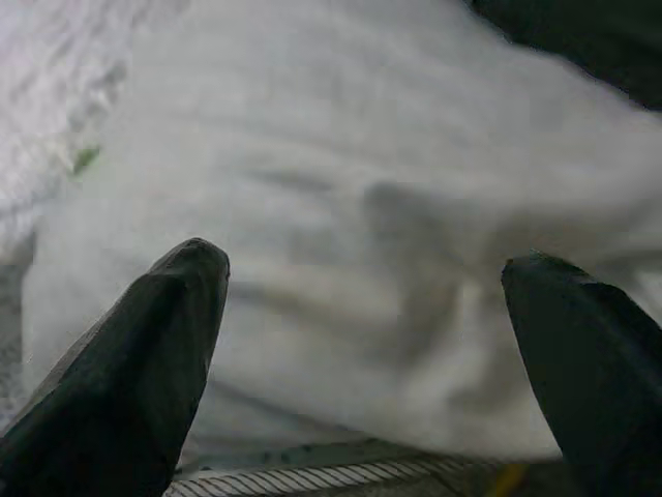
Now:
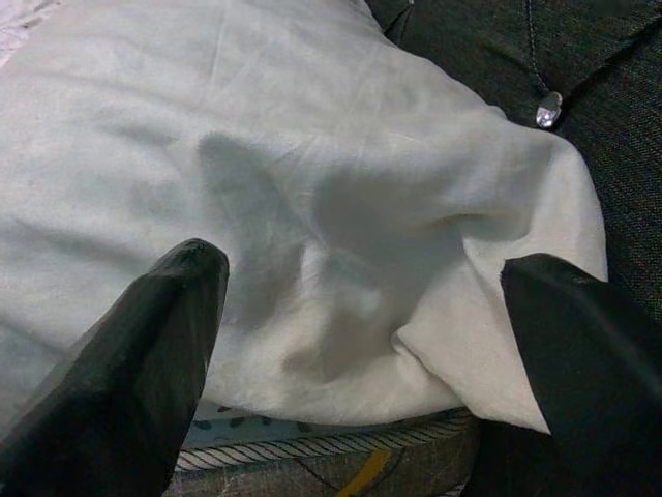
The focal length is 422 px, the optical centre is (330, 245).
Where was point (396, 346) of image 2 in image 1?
hidden
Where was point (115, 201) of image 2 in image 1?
[277, 249]
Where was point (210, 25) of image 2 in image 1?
[327, 44]
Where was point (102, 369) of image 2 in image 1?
on the gripper
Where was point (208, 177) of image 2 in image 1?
[371, 223]
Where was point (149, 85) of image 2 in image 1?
[288, 122]
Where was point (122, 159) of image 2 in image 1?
[279, 206]
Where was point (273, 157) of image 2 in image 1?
[440, 200]
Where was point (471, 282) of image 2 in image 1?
out of view
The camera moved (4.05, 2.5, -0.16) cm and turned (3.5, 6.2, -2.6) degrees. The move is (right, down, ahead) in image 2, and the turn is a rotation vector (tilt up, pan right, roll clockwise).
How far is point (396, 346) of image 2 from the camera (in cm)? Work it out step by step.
Match in image 1: hidden, so can't triangulate
Depth by eye ≈ 18.2 cm
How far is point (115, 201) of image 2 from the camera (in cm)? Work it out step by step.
Match in image 1: (277, 249)
Lens distortion: small
With the camera's turn undone = (277, 249) rotated by (-3.5, -6.2, 2.6) degrees = (229, 272)
Shift in x = 229 − 115 = 114 px
Pixels from centre = 229 − 330 = -101 px
Depth = (focal length × move right − pixels from centre × move ahead) ÷ shift = (422 × 4.05 − (-101) × (-0.16)) ÷ 114 = (1709.1 − 16.16) ÷ 114 = 1692.94 ÷ 114 = 14.9 cm
